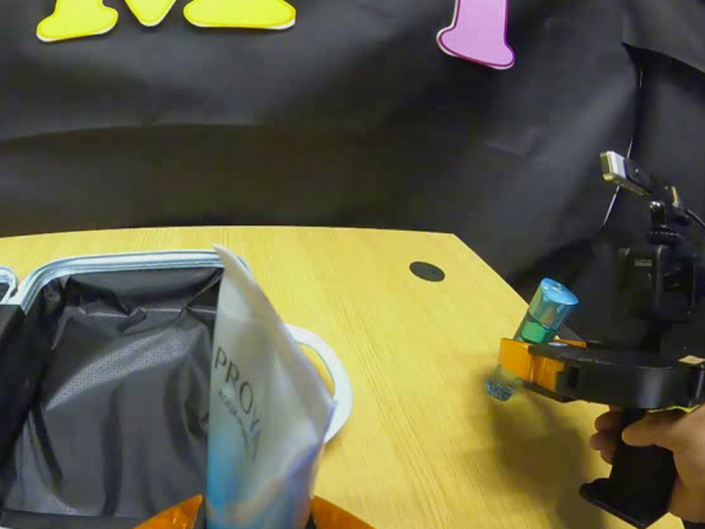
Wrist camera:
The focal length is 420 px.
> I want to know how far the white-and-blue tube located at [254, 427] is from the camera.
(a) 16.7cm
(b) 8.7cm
(b)
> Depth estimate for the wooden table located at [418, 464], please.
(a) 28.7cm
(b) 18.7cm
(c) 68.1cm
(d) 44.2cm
(a)
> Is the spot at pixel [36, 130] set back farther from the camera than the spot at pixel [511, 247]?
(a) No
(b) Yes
(a)
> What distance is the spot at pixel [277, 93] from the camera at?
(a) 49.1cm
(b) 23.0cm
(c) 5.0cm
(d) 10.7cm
(a)
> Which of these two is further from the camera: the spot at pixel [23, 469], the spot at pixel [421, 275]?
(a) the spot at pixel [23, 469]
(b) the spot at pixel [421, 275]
(b)
